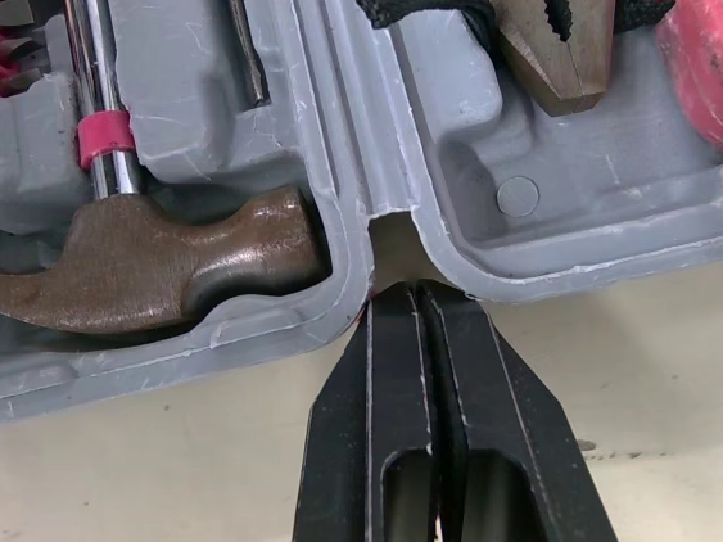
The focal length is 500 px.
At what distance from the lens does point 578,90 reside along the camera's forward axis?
0.283 ft

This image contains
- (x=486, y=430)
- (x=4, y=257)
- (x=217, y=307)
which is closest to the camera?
(x=486, y=430)

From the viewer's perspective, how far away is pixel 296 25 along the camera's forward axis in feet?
0.296

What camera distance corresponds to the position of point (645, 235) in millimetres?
82

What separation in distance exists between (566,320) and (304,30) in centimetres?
7.3

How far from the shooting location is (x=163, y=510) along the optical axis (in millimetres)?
107

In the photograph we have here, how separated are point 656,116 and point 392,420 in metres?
0.077

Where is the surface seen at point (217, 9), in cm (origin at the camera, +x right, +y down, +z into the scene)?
(-2.9, -5.3, 10.1)

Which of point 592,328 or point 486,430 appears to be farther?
point 592,328

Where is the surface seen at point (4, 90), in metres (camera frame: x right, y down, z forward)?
(-0.075, -0.038, 0.105)

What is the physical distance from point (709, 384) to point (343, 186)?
0.258 feet

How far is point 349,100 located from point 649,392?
79 millimetres

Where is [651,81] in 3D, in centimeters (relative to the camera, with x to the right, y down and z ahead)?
(5.5, -3.6, 9.3)

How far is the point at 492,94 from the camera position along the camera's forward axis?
0.287 feet

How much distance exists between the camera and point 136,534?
0.108m

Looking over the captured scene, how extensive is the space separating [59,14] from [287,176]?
0.061 metres

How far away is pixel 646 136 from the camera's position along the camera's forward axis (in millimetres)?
93

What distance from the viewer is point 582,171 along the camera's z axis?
3.76 inches

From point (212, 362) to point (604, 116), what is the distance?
86 mm

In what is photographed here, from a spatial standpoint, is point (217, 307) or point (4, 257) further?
point (4, 257)

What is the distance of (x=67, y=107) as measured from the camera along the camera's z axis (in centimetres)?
10.0

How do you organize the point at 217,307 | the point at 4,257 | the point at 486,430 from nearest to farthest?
the point at 486,430
the point at 217,307
the point at 4,257
